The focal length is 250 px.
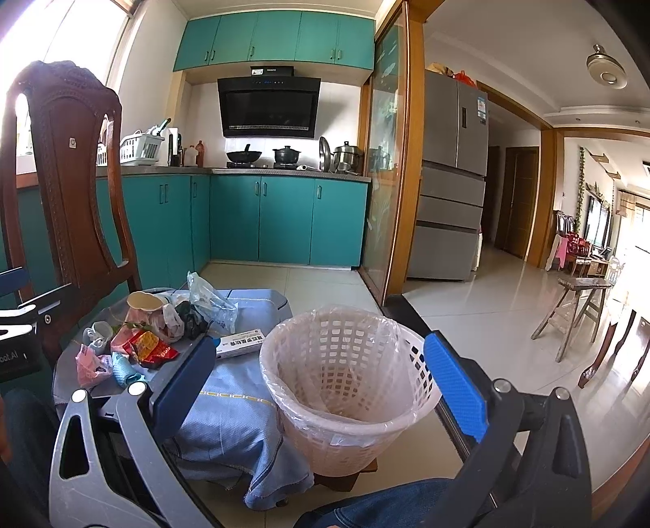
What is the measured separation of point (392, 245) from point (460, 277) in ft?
3.71

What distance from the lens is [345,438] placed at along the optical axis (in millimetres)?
233

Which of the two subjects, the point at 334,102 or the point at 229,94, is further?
the point at 334,102

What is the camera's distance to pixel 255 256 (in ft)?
6.71

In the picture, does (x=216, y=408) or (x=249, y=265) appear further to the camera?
(x=249, y=265)

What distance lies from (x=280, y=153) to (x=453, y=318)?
74.69 inches

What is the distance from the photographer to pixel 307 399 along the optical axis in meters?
0.41

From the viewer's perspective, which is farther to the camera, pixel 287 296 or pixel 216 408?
pixel 287 296

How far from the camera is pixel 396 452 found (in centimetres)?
58.1

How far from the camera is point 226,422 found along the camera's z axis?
0.27 m

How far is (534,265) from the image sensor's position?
313.5cm

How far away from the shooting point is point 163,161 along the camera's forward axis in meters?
1.18

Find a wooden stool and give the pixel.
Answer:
(577, 313)

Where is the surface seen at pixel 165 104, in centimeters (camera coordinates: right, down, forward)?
(-140.4, -143.6, 158.0)

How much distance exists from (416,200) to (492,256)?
2.85 meters

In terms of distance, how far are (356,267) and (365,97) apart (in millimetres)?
1725

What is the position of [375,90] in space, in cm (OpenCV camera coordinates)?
(47.7, -152.4, 178.0)

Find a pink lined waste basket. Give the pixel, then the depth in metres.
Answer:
[345,386], 0.487 metres

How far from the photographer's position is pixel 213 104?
6.625ft
